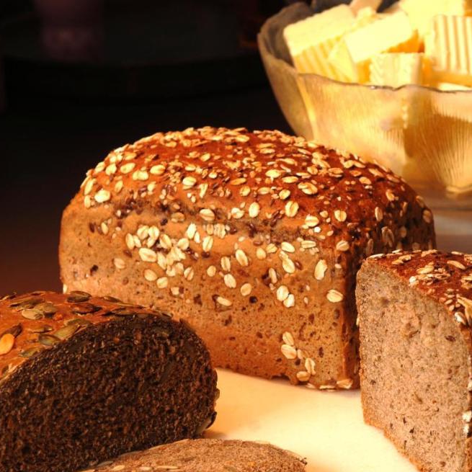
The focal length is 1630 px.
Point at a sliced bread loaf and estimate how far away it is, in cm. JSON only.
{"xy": [470, 371], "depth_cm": 75.3}
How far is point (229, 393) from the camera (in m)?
0.869
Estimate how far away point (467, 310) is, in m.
0.759
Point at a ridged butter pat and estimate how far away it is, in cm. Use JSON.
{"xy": [378, 42], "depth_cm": 94.4}
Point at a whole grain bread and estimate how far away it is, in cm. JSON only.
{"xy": [242, 243], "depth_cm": 85.9}
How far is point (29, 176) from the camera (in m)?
1.186
